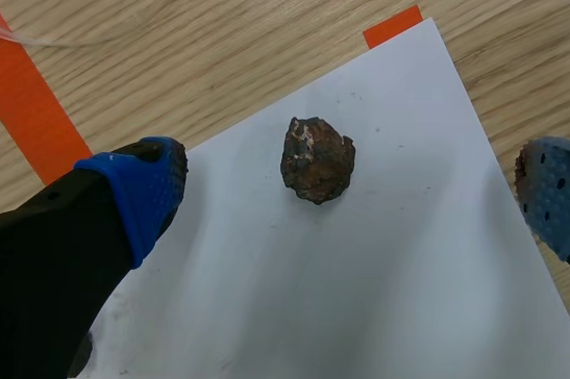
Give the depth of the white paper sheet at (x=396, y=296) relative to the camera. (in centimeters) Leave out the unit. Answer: 14.6
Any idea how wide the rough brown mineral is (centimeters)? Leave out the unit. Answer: 2.2
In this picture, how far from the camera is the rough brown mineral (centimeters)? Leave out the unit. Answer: 11.6
